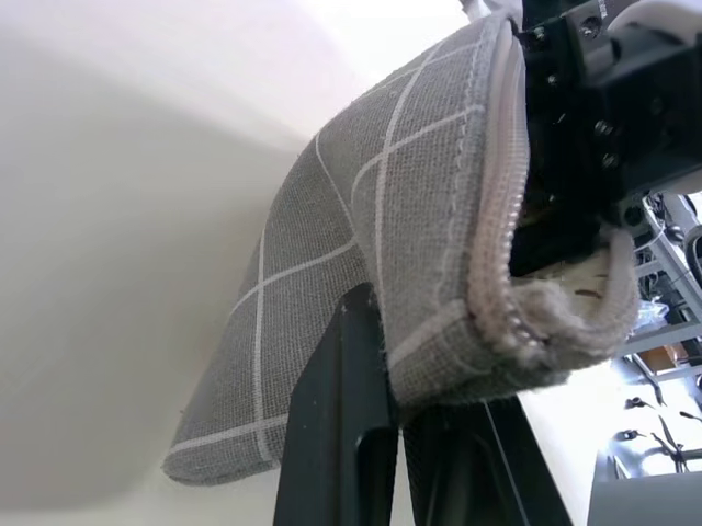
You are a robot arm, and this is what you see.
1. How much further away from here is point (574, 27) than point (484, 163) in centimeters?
The depth gap between point (484, 163) and the farther point (574, 27) is 5.6 cm.
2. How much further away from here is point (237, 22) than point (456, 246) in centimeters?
The depth gap between point (456, 246) and the farther point (237, 22) is 22.4 cm.
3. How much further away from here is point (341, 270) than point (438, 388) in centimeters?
The depth gap between point (438, 388) and the farther point (341, 270) is 4.4 cm.
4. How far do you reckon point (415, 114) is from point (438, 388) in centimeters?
Taking depth into account, point (415, 114) and point (438, 388) are 5.2 cm apart.
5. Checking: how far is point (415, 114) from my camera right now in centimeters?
From where the picture was taken, point (415, 114) is about 8.3 cm away.
